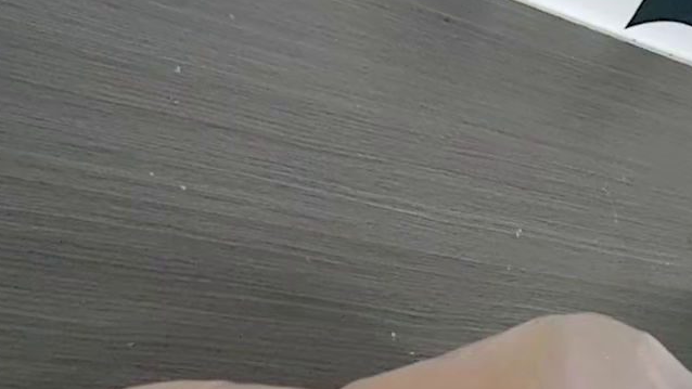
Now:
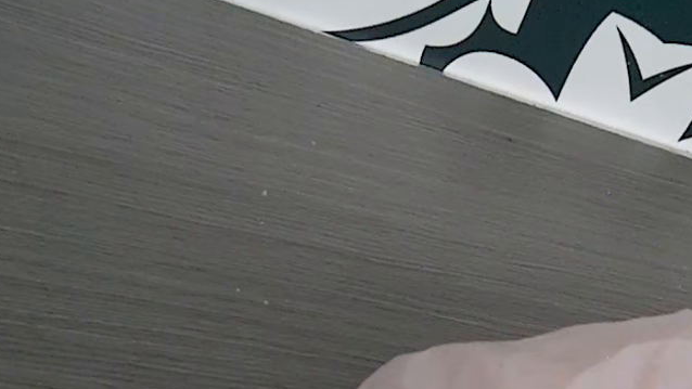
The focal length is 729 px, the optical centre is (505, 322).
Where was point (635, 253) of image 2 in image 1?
[577, 142]
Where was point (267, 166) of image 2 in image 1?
[180, 40]
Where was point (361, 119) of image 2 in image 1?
out of view
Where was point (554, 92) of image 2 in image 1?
out of view
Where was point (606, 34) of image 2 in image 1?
out of view
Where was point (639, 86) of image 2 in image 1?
out of view
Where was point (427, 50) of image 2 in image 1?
out of view
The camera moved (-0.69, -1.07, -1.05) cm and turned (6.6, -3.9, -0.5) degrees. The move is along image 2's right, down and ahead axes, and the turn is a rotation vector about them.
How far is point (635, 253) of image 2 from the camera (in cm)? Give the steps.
Match in image 1: (577, 142)
Lens distortion: small, but non-square pixels can throw off triangulation
Depth by eye: about 52.7 cm
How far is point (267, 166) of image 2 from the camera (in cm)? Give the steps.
Match in image 1: (180, 40)
Lens distortion: small, but non-square pixels can throw off triangulation
Depth by eye: about 43.4 cm
